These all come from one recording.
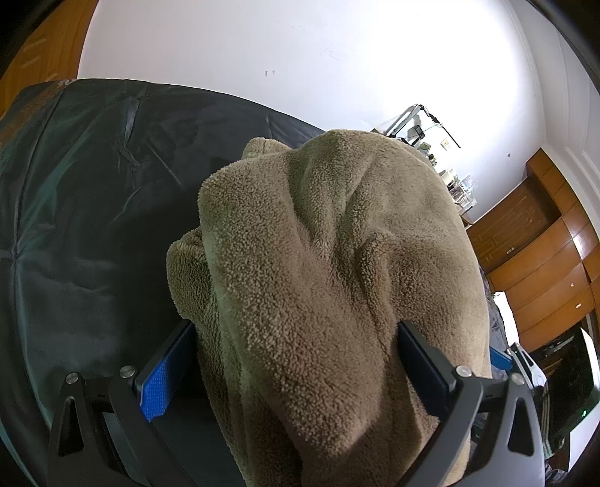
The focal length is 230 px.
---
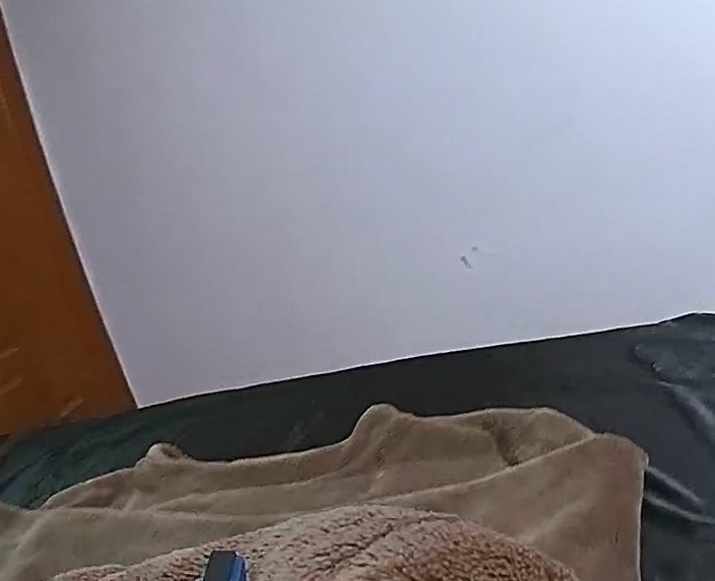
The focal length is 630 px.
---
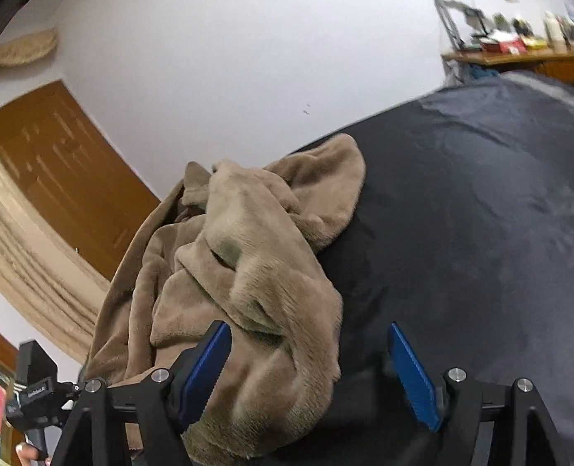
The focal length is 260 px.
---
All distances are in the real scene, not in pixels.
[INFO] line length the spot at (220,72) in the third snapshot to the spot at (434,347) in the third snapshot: 167.9 cm
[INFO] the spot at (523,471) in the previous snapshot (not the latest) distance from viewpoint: 36.4 cm
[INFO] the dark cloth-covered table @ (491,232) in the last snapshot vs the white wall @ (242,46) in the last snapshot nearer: the dark cloth-covered table
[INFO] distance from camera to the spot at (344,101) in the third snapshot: 141.4 cm
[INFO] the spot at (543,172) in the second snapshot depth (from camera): 168.8 cm
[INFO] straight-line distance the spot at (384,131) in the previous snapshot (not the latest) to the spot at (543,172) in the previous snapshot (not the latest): 45.6 cm
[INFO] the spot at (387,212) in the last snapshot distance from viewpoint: 22.6 cm
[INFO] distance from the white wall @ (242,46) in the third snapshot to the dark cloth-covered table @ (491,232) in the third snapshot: 160.2 cm
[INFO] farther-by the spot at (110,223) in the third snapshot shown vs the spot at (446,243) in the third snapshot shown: 122.1 cm
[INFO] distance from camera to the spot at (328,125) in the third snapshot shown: 152.3 cm
